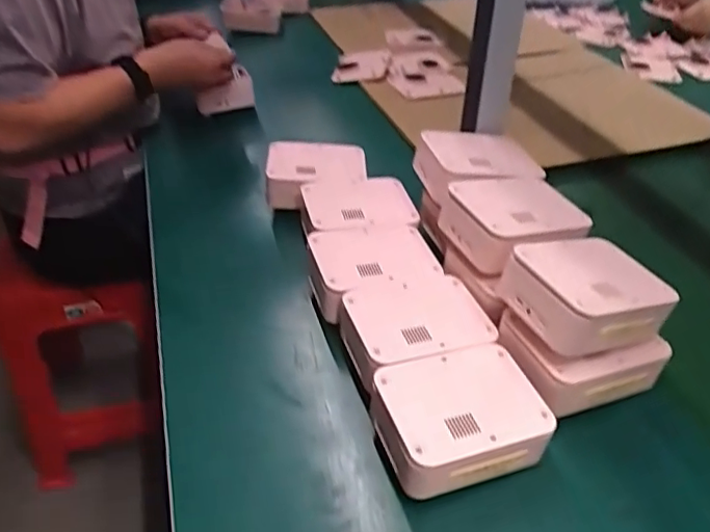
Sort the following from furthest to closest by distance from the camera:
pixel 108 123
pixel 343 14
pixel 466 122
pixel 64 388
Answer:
pixel 64 388 → pixel 343 14 → pixel 108 123 → pixel 466 122

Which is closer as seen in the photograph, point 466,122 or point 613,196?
point 466,122

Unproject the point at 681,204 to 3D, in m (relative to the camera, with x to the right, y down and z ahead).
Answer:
(0.473, -0.090, 0.861)

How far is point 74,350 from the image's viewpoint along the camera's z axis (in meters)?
1.546

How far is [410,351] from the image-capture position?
0.517 metres

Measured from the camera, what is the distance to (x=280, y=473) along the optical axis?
0.513m

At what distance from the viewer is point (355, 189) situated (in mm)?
740

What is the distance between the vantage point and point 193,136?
100.4 centimetres

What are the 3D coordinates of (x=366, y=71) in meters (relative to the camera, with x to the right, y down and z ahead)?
(0.022, -0.364, 1.122)

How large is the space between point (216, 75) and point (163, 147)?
0.151m

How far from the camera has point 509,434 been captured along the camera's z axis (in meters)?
0.457

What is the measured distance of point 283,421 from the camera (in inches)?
21.62

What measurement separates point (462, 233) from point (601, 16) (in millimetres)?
1033

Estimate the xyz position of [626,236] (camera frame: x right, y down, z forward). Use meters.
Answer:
(0.383, -0.042, 0.841)

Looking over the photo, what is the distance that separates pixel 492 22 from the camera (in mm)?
636

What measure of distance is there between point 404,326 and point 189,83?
1.940ft

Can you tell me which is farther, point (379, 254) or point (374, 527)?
point (379, 254)

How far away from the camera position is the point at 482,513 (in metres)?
0.466

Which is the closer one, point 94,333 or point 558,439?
point 558,439

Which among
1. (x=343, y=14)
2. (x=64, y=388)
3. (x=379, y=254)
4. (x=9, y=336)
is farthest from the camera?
(x=64, y=388)

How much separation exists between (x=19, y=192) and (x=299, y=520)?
0.739m

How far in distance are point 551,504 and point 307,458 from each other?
20.1 cm

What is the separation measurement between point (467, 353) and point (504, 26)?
356 mm
